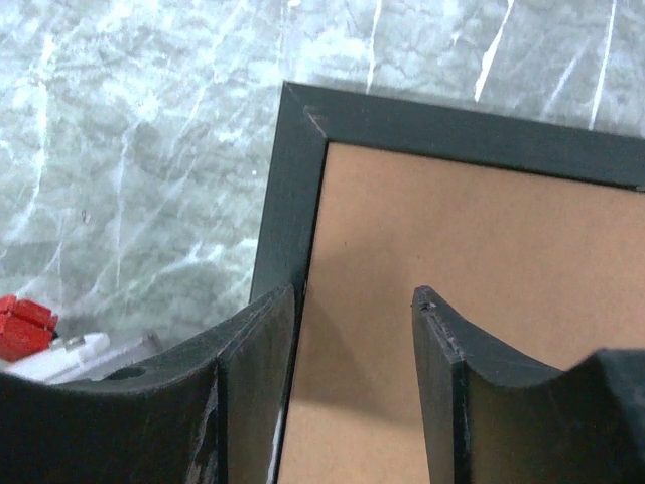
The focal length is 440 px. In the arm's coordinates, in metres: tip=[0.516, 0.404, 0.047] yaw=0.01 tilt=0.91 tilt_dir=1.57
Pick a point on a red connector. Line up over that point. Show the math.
Red connector: pixel (15, 335)
Going straight down, the gripper lands at: (353, 292)
Error right in the picture ≈ -0.112 m
Error up in the picture ≈ -0.014 m
Picture right, in the arm's axes = (cos(yaw), sin(yaw)) = (cos(0.01), sin(0.01)) = (1.000, 0.010)
Picture up, in the arm's axes = (-sin(yaw), cos(yaw)) = (-0.010, 1.000)
Move = error right × picture right + error up × picture up = -0.112 × (1.000, 0.010) + (-0.014) × (-0.010, 1.000) = (-0.112, -0.015) m
New position = tip + move = (0.516, 0.404) + (-0.112, -0.015) = (0.404, 0.389) m
Distance to move = √((-0.112)² + (-0.015)²) = 0.113 m
Lined up to begin with (within 0.02 m)? 0.113 ≥ 0.02, so no
